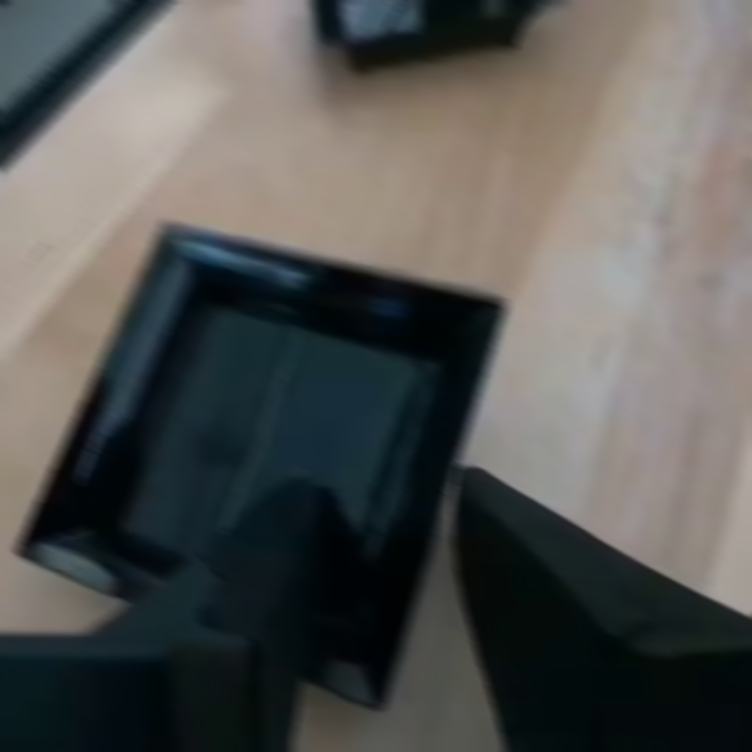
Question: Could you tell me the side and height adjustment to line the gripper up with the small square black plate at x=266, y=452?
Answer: left 1.8 cm; up 0.6 cm

